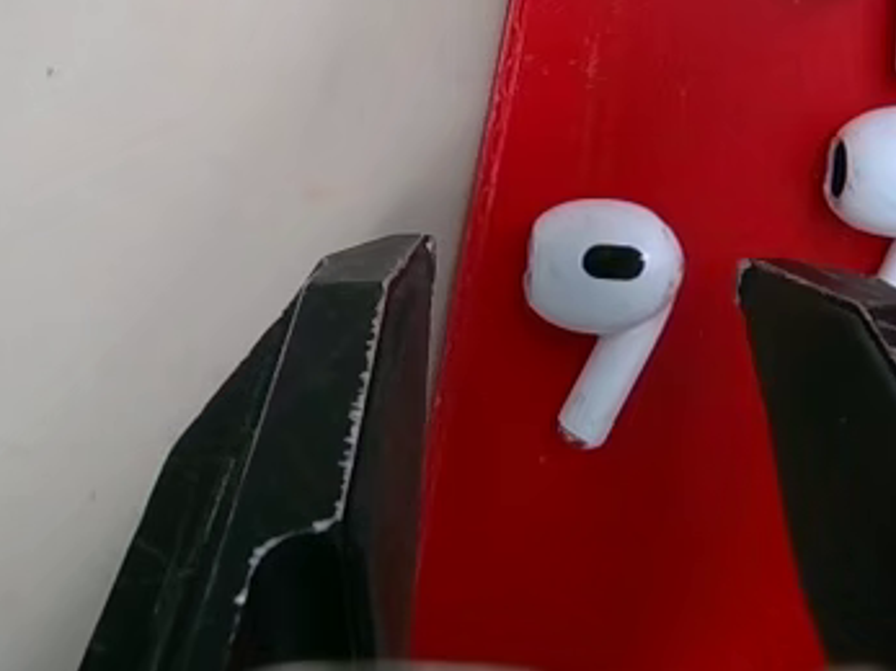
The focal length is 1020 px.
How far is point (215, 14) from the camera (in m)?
0.110
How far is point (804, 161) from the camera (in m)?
0.116
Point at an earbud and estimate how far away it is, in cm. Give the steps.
Location: (608, 261)
Endpoints: (528, 298), (653, 340)
Size in pixels = sqrt((653 - 528)^2 + (340 - 298)^2) = 132 px
Actual size: about 1.5 cm
Distance from the camera = focal length * actual size / size in pixels = 1020 * 1.5 / 132 = 11.6 cm
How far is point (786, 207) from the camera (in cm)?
11.7
